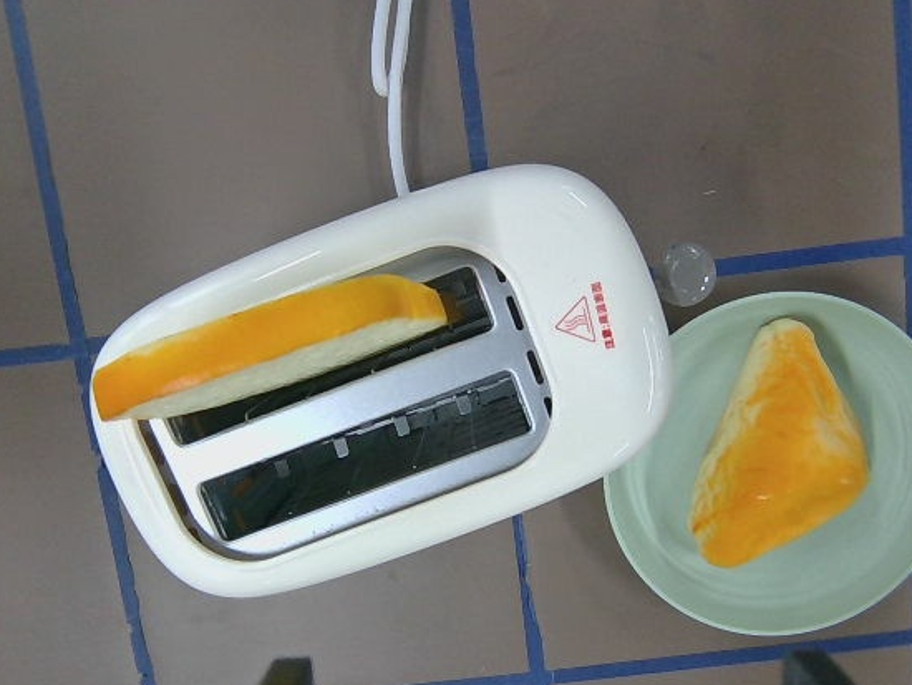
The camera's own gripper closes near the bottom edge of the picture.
Right now, the silver knob located at 685,269 is 0.188 metres from the gripper tips.
